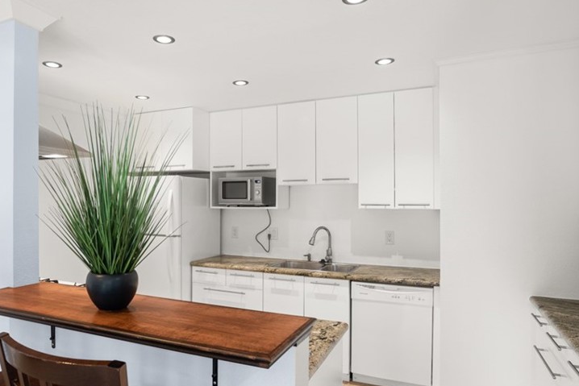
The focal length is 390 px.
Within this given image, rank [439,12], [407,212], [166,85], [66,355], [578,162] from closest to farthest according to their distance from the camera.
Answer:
1. [66,355]
2. [439,12]
3. [578,162]
4. [166,85]
5. [407,212]

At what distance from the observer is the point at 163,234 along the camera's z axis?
379 cm

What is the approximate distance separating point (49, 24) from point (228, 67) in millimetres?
1169

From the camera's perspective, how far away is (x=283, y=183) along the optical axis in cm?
382

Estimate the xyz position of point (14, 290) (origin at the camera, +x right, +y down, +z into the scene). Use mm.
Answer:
(-1225, 435, 1618)

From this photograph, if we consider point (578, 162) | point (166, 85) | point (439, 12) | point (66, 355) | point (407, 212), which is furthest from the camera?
point (407, 212)

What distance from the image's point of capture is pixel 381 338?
320 centimetres

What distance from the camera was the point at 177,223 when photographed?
3741 millimetres

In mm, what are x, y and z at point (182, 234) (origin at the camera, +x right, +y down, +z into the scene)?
(-1062, 416, 3764)

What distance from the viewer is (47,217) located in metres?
3.20

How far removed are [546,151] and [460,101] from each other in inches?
23.1

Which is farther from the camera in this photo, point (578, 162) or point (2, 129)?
point (578, 162)

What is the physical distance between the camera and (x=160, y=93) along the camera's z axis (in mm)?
3411

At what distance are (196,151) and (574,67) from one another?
118 inches

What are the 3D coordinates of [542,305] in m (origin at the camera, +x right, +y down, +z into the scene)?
(1.41, 0.64, 2.33)

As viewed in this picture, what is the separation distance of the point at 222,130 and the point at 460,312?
2.73 metres

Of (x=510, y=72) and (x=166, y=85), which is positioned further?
(x=166, y=85)

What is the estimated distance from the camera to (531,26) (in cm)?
230

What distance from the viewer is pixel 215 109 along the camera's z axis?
4.08 meters

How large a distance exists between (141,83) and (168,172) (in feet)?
3.90

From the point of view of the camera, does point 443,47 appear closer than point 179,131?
Yes

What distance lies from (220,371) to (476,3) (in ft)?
6.64

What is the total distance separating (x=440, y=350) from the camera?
273 cm
